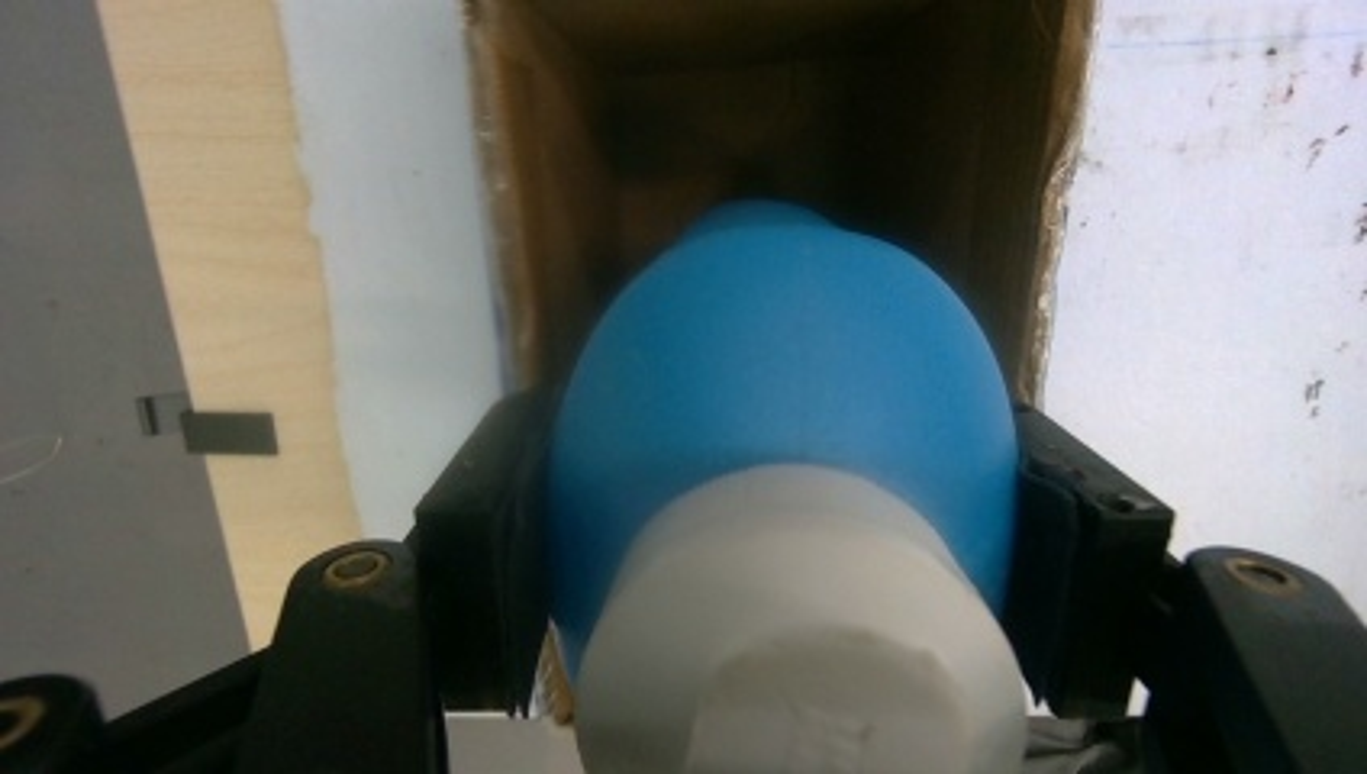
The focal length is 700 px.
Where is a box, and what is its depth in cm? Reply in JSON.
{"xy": [881, 111], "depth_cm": 22.4}
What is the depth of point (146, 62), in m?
0.285
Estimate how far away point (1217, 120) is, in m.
0.263
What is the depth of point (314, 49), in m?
0.271
